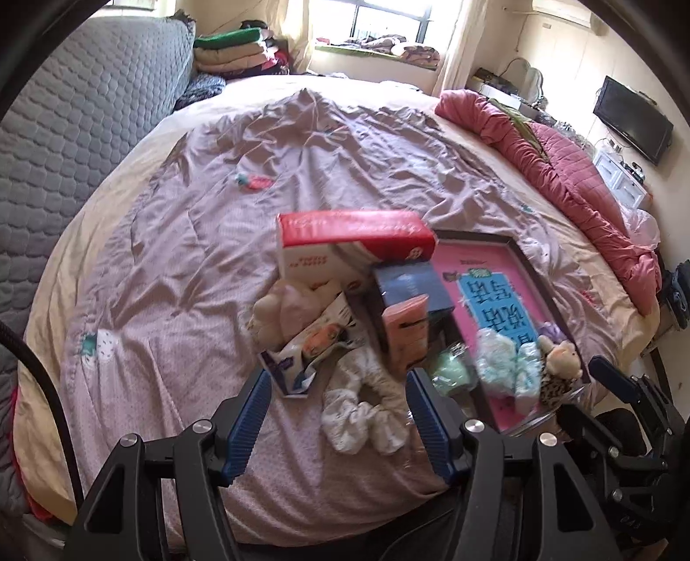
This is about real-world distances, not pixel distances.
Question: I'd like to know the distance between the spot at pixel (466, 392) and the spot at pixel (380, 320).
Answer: About 0.128 meters.

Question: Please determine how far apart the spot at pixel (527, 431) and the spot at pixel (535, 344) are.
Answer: About 0.104 meters.

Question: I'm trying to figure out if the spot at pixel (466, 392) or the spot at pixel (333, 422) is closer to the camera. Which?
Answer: The spot at pixel (333, 422).

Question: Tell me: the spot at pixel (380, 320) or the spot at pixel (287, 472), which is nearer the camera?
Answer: The spot at pixel (287, 472).

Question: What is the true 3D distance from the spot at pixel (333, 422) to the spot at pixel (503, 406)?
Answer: About 0.203 meters.

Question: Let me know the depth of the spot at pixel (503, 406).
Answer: About 0.249 meters.

